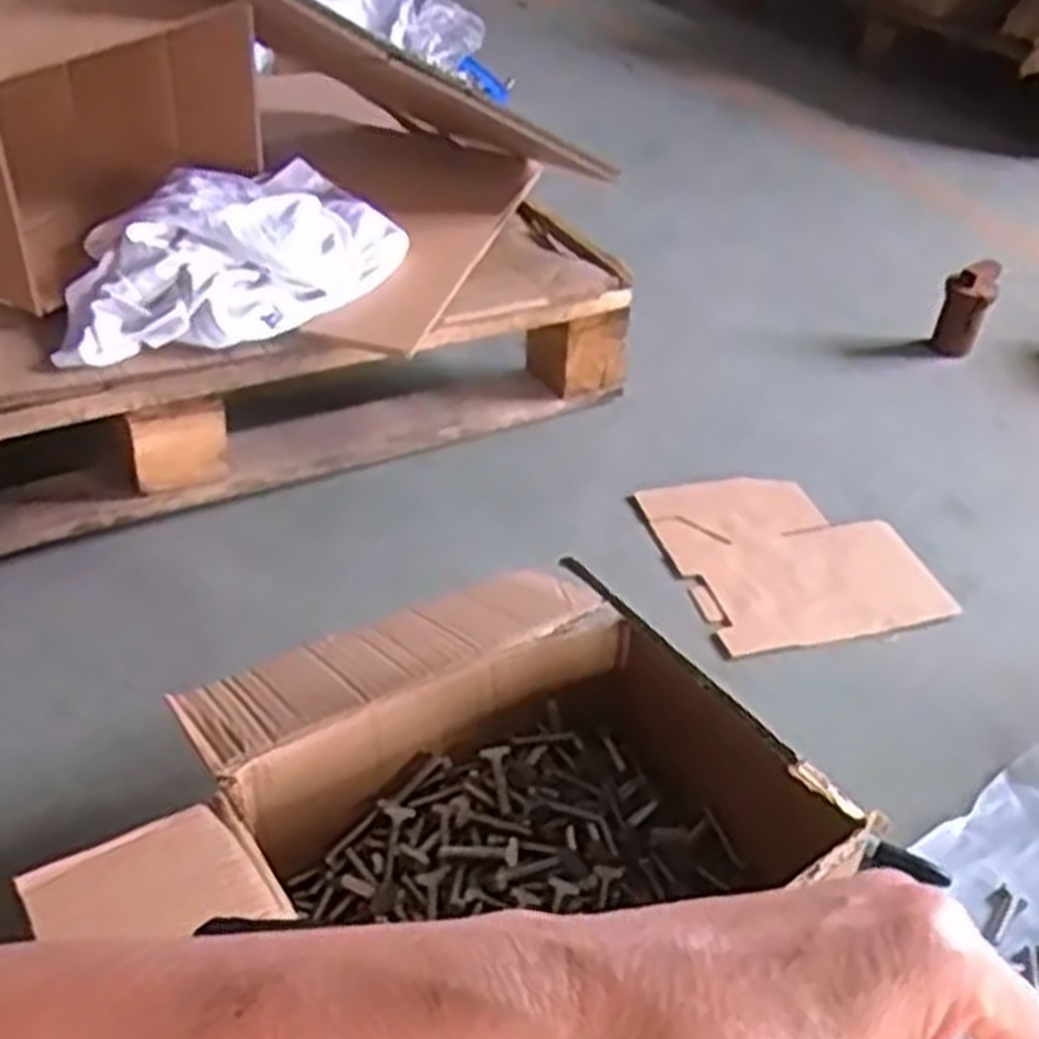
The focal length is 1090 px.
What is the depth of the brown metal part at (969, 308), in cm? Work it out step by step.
Endpoints: (979, 260), (953, 357)
True size: about 13.8 cm
Size in the image = sqrt((979 - 953)^2 + (357 - 260)^2) = 100 px
Depth = focal length * true size / size in the image = 1090 * 13.8 / 100 = 150.4 cm
